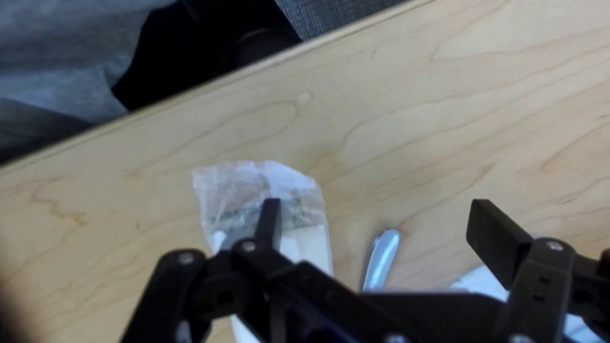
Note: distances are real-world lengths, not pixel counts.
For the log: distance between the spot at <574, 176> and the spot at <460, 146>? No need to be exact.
7 cm

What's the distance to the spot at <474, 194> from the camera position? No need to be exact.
18 cm

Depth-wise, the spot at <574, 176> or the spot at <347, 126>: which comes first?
the spot at <347, 126>

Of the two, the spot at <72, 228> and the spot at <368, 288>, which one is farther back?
the spot at <368, 288>

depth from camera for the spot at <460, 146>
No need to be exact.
17 cm

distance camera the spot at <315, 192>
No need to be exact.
16 cm

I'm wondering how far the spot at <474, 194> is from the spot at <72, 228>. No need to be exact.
19 cm

